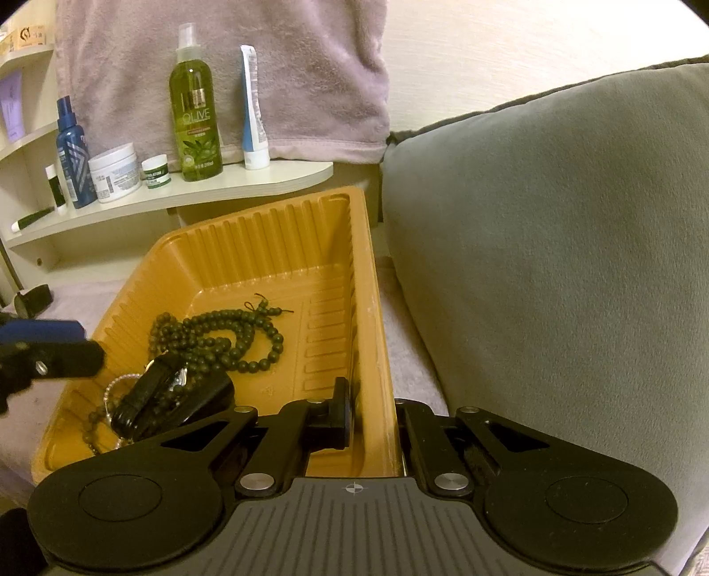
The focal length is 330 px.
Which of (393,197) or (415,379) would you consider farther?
(393,197)

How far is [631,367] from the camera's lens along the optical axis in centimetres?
10.7

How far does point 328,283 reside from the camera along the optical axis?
29.1cm

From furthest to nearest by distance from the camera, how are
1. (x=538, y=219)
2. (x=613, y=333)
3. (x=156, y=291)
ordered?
(x=156, y=291), (x=538, y=219), (x=613, y=333)

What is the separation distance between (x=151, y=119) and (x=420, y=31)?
0.333m

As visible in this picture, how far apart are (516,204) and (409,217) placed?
0.104 meters

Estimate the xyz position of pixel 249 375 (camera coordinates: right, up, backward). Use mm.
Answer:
(-75, -52, -225)

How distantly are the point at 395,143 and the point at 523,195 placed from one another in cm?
22.1

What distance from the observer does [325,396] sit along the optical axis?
0.196 meters

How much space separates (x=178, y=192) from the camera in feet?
0.957

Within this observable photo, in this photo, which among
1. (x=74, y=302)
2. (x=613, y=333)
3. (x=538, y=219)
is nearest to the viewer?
(x=613, y=333)

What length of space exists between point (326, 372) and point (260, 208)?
164 millimetres

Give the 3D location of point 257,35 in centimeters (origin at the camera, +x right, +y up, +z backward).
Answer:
(-9.9, 28.0, -24.8)

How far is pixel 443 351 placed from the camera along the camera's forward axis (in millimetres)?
219

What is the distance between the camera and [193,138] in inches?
11.01

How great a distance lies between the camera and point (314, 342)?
0.240 metres

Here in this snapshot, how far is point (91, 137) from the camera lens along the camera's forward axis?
27.8 centimetres

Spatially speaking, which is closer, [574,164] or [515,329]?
[574,164]

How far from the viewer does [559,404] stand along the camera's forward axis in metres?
0.140

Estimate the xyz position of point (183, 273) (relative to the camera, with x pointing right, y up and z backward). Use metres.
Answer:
(-0.171, 0.031, -0.301)

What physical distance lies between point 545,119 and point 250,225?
25.4 centimetres

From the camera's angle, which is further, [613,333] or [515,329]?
[515,329]

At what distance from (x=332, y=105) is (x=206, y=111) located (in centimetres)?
13.3
